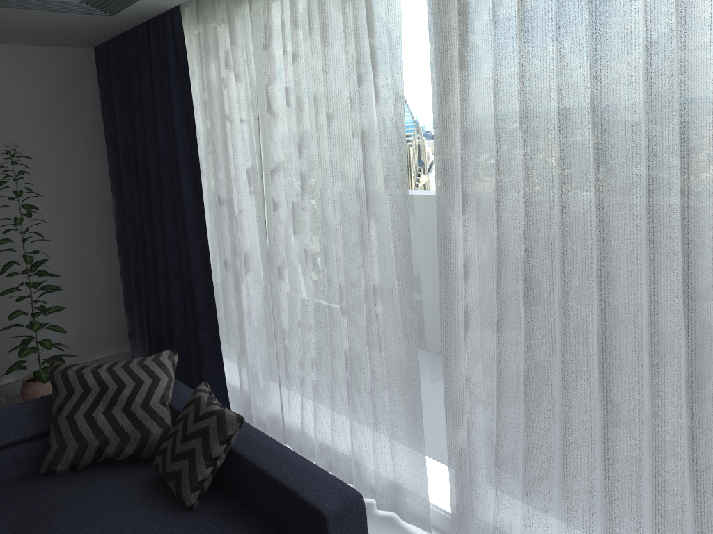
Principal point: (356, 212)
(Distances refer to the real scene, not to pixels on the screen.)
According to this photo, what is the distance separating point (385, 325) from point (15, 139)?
3360 millimetres

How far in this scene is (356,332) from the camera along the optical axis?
2.83 m

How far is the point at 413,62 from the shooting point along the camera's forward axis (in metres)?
2.49

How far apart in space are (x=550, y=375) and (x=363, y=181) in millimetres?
1113

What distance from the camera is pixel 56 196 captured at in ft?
15.3

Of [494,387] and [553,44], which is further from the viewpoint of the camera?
[494,387]

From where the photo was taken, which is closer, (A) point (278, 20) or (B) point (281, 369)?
(A) point (278, 20)

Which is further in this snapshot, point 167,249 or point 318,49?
point 167,249

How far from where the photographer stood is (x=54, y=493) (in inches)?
100

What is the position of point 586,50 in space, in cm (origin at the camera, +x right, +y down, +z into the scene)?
(67, -47, 180)

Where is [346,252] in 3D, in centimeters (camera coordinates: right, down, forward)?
(-5, 18, 278)

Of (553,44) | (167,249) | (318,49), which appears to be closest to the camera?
(553,44)

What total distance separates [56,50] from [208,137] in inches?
72.2

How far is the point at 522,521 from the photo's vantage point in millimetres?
2113

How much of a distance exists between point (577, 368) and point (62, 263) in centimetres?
408

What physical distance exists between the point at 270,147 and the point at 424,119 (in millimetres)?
922

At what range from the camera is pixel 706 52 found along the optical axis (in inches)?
60.5

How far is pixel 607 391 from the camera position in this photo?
1.79 m

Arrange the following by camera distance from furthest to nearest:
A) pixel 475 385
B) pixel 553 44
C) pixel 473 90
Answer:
pixel 475 385
pixel 473 90
pixel 553 44

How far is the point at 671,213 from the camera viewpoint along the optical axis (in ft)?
5.43

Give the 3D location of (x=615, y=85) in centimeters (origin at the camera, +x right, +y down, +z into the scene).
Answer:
(71, -35, 170)

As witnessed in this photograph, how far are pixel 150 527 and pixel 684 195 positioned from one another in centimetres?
212

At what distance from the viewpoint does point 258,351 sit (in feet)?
11.5
